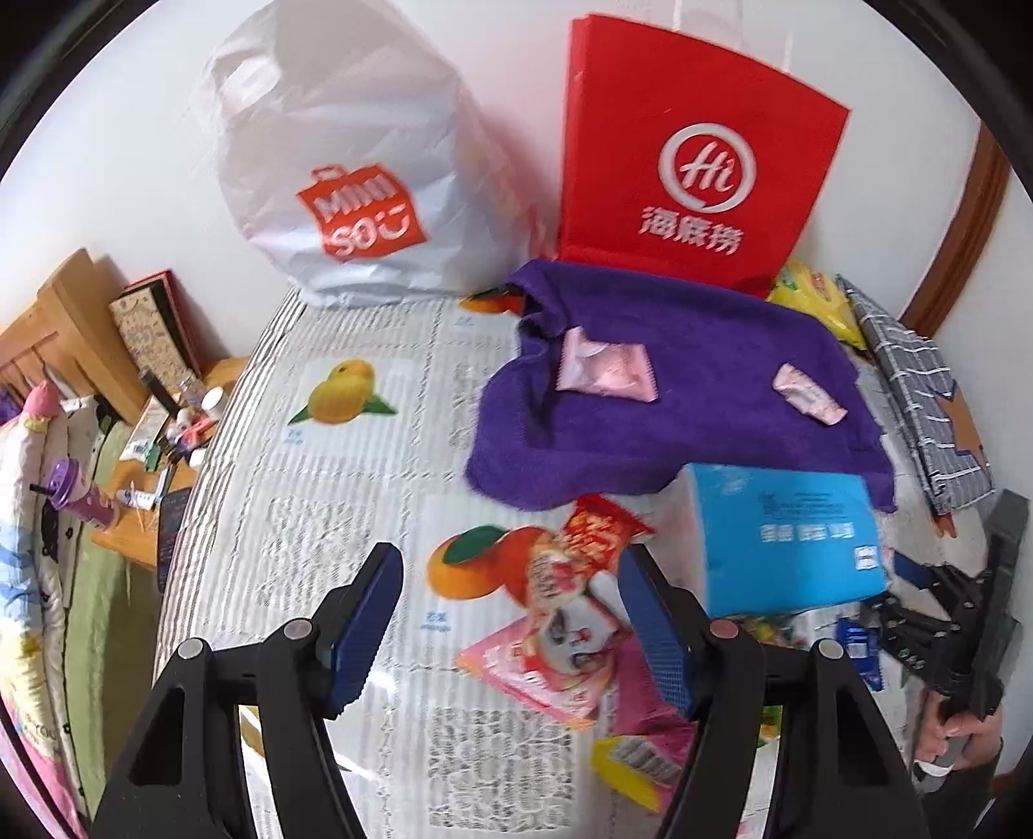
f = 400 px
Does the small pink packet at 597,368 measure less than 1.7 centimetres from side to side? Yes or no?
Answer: No.
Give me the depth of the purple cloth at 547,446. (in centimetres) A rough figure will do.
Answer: Around 23 centimetres.
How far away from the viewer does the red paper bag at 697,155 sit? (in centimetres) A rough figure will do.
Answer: Around 23 centimetres.
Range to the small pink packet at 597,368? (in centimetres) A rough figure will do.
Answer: Around 27 centimetres.
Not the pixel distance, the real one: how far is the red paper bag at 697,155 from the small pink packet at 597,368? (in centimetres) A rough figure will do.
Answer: Around 20 centimetres.
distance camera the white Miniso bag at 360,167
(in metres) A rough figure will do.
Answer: Around 0.21 metres.
